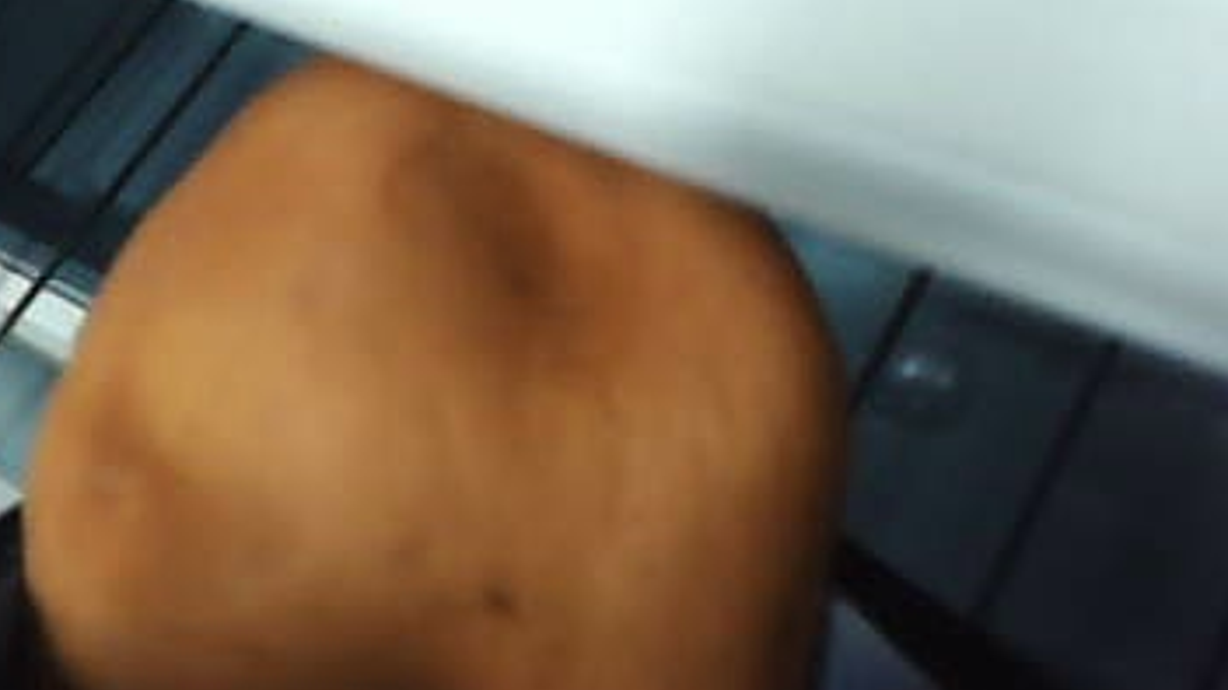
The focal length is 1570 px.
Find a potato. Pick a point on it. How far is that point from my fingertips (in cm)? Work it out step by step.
Where the fingertips would meet: at (426, 541), depth ≈ 13.4 cm
Potato: at (435, 562), depth ≈ 9.6 cm
Forward = object depth − fingertip depth = 9.6 − 13.4 = -3.8 cm
Right of the fingertips ≈ 0.1 cm
Down from the fingertips ≈ -0.6 cm
Total distance = √(forward² + right² + down²) = √((-3.8)² + 0.1² + (-0.6)²) = 3.8 cm
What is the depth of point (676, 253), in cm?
10.4
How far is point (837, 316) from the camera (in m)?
0.268
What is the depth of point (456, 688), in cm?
9.8
